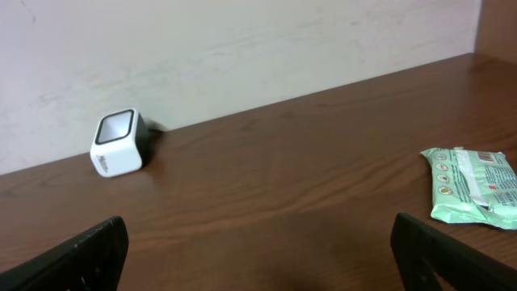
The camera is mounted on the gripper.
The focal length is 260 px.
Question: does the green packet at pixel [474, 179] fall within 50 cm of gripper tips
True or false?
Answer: True.

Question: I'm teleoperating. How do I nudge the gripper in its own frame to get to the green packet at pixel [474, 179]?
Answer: Right: 22.8 cm, then down: 7.5 cm, then forward: 16.3 cm.

